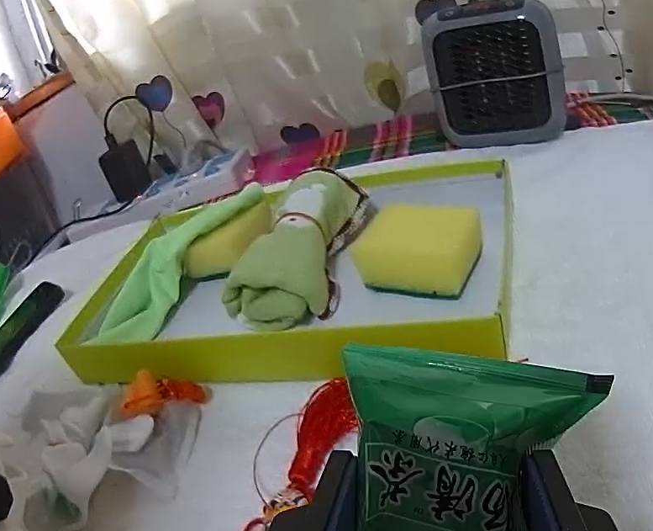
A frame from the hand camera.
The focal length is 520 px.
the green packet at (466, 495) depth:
10 cm
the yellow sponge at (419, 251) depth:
25 cm
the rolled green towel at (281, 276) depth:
26 cm
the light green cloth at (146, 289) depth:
35 cm
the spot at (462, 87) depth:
42 cm
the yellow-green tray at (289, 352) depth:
24 cm
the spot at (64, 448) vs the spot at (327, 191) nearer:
the spot at (64, 448)
